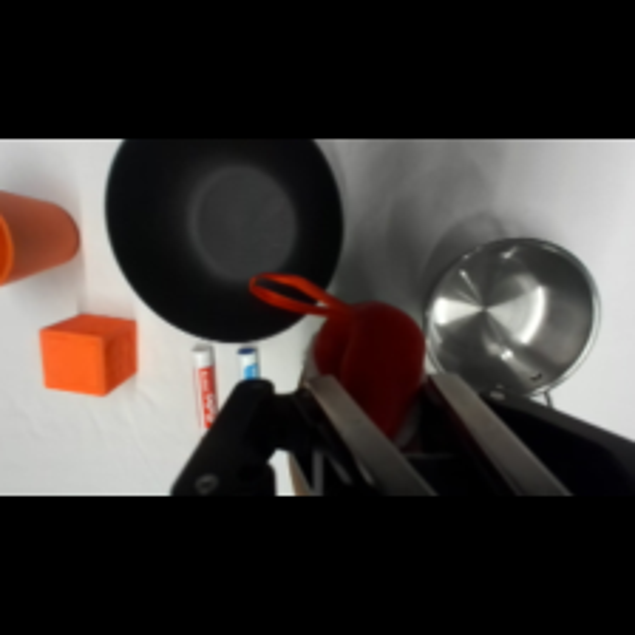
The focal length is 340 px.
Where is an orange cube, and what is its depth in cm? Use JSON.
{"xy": [89, 352], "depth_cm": 28.5}
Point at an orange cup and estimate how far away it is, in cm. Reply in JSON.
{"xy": [29, 239], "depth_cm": 25.1}
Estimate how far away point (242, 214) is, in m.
0.295
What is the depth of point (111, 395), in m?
0.349
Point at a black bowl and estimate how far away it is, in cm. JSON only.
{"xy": [225, 228], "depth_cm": 29.9}
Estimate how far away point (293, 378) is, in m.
0.332
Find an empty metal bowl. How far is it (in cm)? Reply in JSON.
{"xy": [511, 313], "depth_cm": 29.6}
